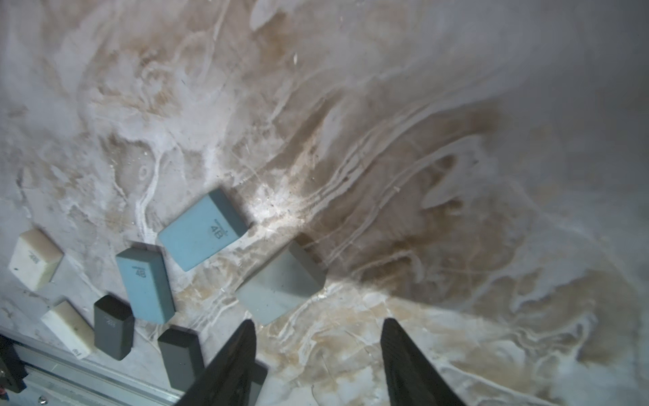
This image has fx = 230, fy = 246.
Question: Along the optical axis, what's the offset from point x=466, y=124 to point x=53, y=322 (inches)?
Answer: 3.8 inches

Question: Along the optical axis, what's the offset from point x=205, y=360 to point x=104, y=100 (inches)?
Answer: -2.0 inches

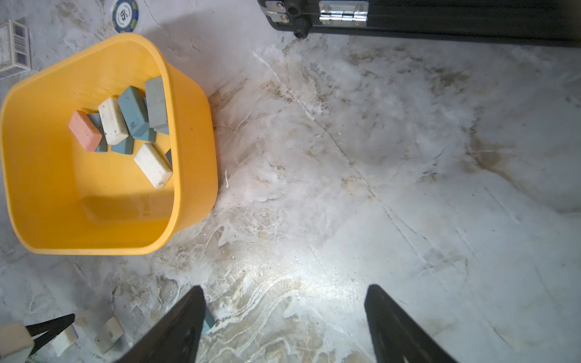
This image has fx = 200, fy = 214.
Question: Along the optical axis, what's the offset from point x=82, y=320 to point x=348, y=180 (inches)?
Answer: -5.0 inches

